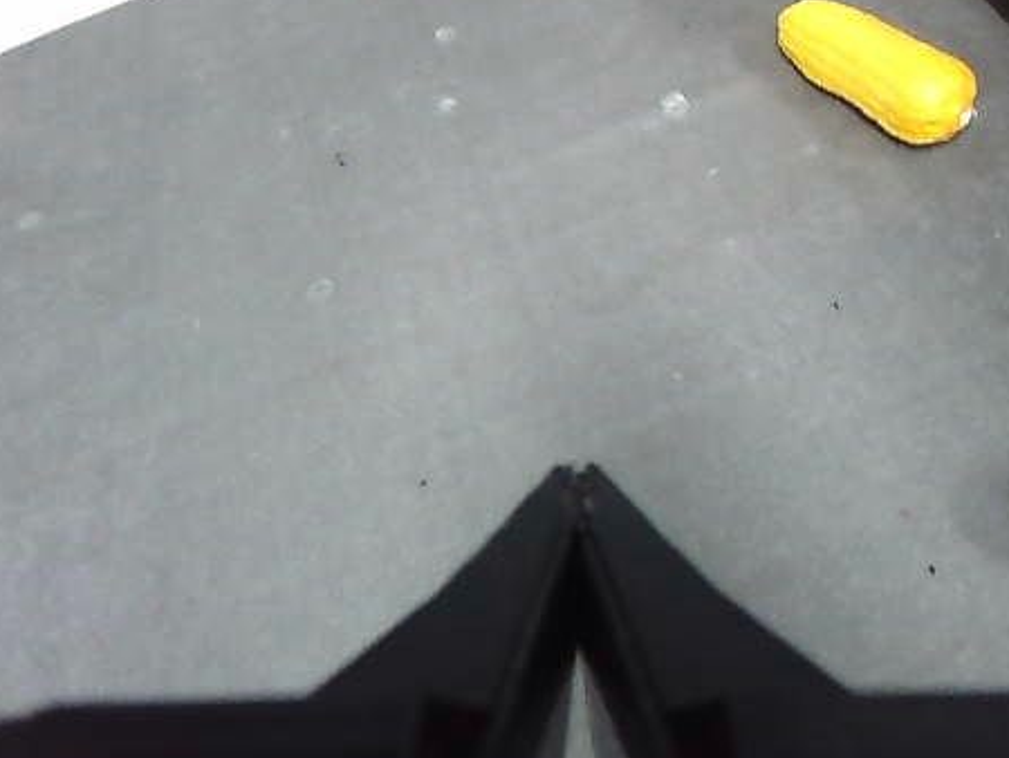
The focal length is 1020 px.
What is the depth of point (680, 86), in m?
0.61
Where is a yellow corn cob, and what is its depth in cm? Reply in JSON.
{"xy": [904, 84], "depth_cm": 51.7}
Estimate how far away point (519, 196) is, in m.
0.59
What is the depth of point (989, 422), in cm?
44.0
